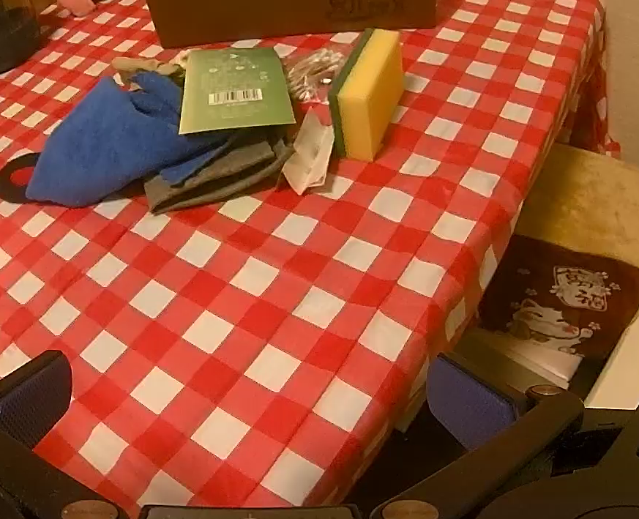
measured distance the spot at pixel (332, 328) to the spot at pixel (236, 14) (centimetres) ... 41
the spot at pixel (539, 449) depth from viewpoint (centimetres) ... 8
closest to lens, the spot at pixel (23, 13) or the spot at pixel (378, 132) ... spot at pixel (378, 132)
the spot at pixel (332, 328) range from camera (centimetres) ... 36
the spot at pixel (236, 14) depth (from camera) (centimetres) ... 59
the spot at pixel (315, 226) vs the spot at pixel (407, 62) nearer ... spot at pixel (315, 226)
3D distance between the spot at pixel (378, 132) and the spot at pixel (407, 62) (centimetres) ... 14
